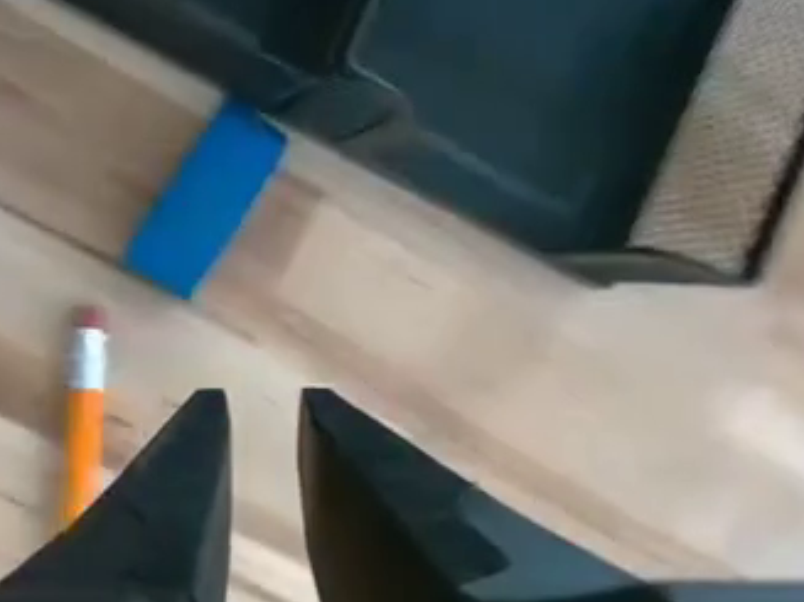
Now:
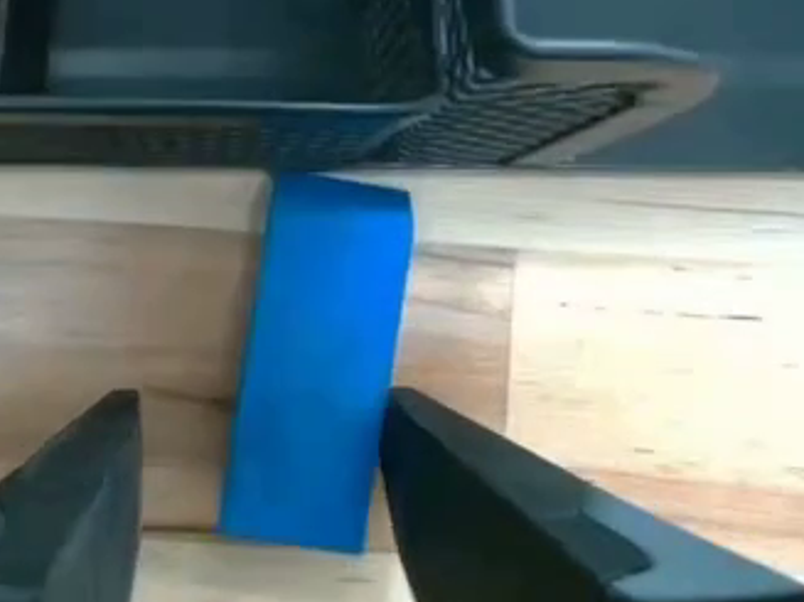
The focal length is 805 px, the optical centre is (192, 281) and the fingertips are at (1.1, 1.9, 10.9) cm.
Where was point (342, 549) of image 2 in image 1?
[182, 296]
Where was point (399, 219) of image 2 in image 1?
[277, 149]
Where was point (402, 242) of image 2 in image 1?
[272, 160]
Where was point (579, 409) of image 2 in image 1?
[322, 286]
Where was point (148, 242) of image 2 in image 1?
[148, 99]
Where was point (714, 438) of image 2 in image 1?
[379, 332]
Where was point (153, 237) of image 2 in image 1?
[152, 98]
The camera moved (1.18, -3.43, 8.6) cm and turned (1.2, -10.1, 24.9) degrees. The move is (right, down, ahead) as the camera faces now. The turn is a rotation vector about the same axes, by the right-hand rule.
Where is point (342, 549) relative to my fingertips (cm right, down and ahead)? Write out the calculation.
Same point in image 1: (182, 296)
Lens distortion: small
With the camera's turn undone = (182, 296) rotated by (-1.2, 10.1, -24.9) degrees = (332, 285)
Parallax in y = 285 - 549 = -264 px
Pixels from centre = 285 - 281 = 4 px
Depth = (focal length × move down - pixels from centre × move ahead) / parallax = (805 × (-3.43) - 4 × 8.6) / (-264) = (-2761.15 - 34.4) / (-264) = -2795.55 / (-264) = 10.6 cm
Right of the camera = (x - centre x) × depth / focal length = (342 - 192) × 10.6 / 805 = 2.0 cm
Down from the camera = (y - centre y) × depth / focal length = (549 - 281) × 10.6 / 805 = 3.5 cm
Offset = (right, down, depth) - fingertips = (2.0, 3.5, 10.6) - (1.1, 1.9, 10.9) = (0.9, 1.6, -0.3) cm
Would closing now pinch that exact spot? maybe
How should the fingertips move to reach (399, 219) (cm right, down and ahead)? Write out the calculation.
Same point in image 1: (277, 149)
Lens distortion: small
With the camera's turn undone = (277, 149) rotated by (-1.2, 10.1, -24.9) degrees = (357, 107)
Parallax in y = 107 - 219 = -112 px
Pixels from centre = 107 - 281 = -174 px
Depth = (focal length × move down - pixels from centre × move ahead) / parallax = (805 × (-3.43) - (-174) × 8.6) / (-112) = (-2761.15 - (-1496.4)) / (-112) = -1264.75 / (-112) = 11.3 cm
Right of the camera = (x - centre x) × depth / focal length = (399 - 192) × 11.3 / 805 = 2.9 cm
Down from the camera = (y - centre y) × depth / focal length = (219 - 281) × 11.3 / 805 = -0.9 cm
Offset = (right, down, depth) - fingertips = (2.9, -0.9, 11.3) - (1.1, 1.9, 10.9) = (1.8, -2.8, 0.4) cm
Would closing now pinch that exact spot? no
